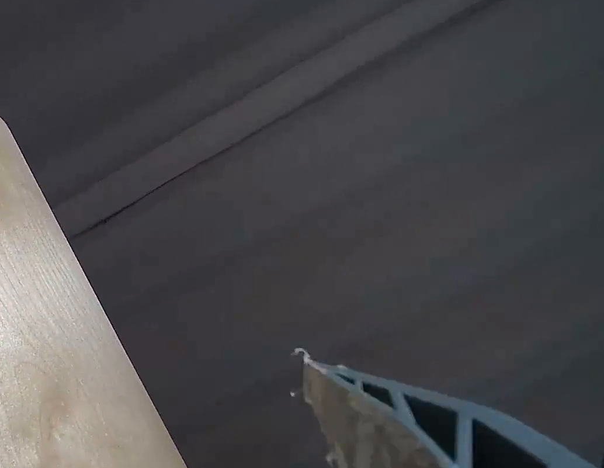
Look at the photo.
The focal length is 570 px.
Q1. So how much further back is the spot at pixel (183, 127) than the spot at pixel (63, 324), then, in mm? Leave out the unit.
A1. 613

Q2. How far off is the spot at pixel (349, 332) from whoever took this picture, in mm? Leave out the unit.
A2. 1102

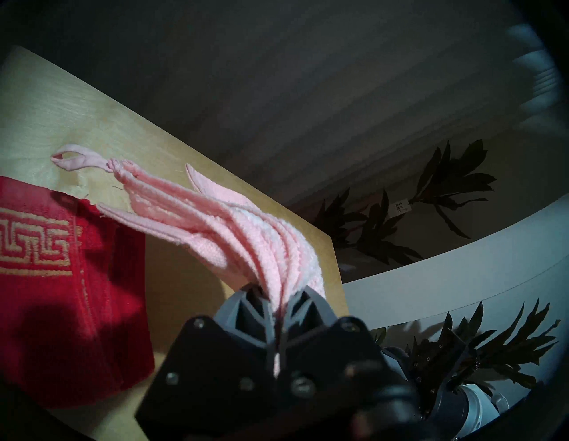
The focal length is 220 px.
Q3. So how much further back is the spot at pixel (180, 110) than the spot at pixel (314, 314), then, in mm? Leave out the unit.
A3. 760

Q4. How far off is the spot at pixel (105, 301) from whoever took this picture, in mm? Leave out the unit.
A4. 164

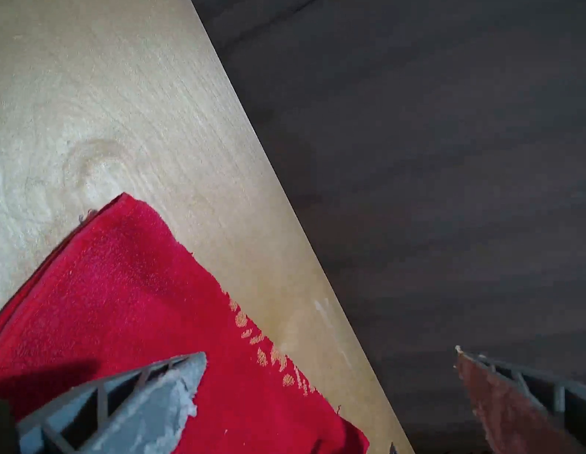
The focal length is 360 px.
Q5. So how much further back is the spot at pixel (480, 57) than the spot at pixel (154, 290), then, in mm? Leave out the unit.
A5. 509

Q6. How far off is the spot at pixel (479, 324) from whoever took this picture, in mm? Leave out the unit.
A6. 976

